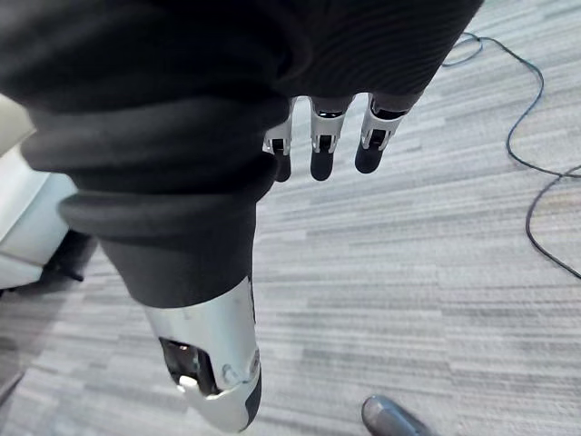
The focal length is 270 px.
By my estimate, the surface at 295,254 is 77 cm from the camera.
Going straight from the surface at 400,32 to the surface at 358,322 covers 61 cm.
The real-world distance between the surface at 173,53 and the surface at 350,375 is approximately 62 cm.
The surface at 295,254 and the surface at 403,208 are 31 cm apart.
Along the camera's viewing axis, the surface at 322,166 is 19 cm out.
Relative to the camera, the surface at 350,375 sits at a depth of 55 cm.
Looking through the camera, the surface at 358,322 is about 60 cm away.
